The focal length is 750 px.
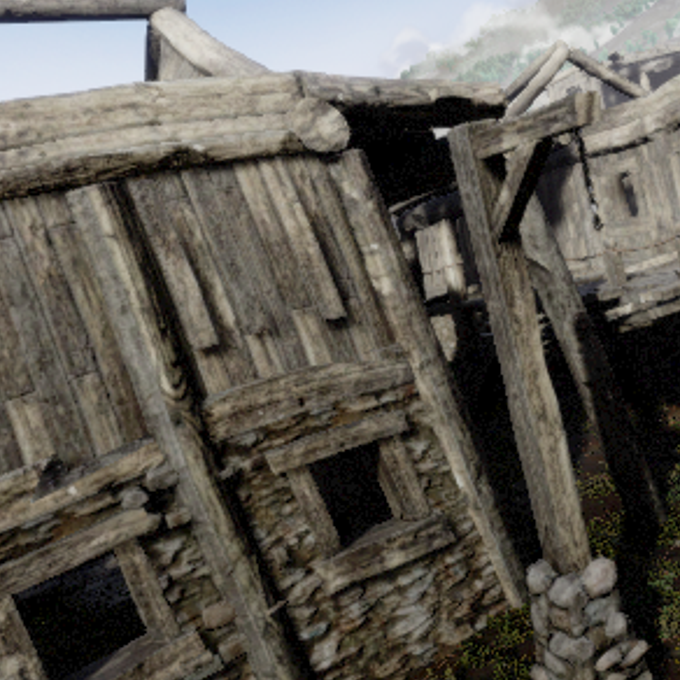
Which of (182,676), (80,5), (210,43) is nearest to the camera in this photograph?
(182,676)

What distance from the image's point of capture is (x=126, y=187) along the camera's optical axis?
6881 millimetres

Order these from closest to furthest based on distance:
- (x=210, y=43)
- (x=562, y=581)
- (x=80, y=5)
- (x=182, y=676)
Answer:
(x=562, y=581)
(x=182, y=676)
(x=210, y=43)
(x=80, y=5)

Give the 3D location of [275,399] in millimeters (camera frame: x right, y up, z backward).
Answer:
(-530, -521, -7142)

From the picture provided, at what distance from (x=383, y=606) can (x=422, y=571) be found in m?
0.51

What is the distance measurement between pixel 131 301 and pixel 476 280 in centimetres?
1423

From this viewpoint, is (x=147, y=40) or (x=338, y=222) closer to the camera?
(x=338, y=222)

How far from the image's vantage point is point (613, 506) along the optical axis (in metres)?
9.63

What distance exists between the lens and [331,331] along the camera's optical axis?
740 centimetres

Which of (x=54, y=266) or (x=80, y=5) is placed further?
(x=80, y=5)

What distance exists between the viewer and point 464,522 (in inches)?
305

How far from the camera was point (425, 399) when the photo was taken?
767 centimetres

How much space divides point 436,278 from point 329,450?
50.2 ft

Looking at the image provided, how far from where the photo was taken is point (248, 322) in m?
7.08

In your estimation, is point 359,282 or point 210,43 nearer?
point 359,282

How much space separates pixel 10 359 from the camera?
21.2ft

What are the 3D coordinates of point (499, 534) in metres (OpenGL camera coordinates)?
(1.71, -2.01, -7.81)

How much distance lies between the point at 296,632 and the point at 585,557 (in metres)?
2.72

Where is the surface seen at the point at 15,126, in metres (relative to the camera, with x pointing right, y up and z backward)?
(-2.62, 1.80, -6.60)

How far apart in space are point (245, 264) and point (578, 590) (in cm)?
406

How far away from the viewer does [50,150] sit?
6621 mm

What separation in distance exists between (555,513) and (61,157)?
4.99 m

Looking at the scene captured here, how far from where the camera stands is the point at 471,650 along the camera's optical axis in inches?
290
